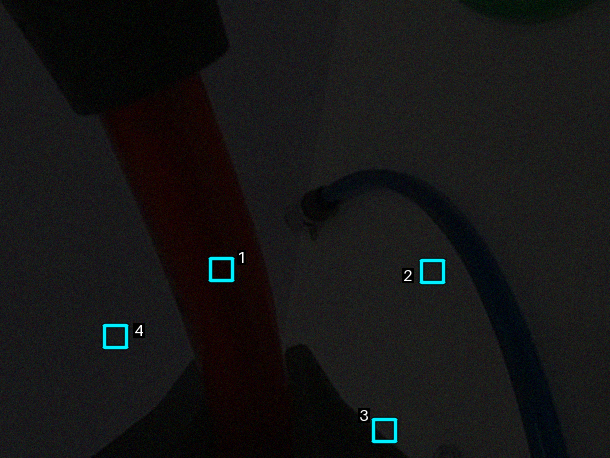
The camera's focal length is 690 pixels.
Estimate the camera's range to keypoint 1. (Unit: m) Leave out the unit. 0.086
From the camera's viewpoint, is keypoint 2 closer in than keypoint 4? yes
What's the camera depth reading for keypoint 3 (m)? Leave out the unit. 0.400
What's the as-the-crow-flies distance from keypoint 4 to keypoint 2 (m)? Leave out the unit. 0.331
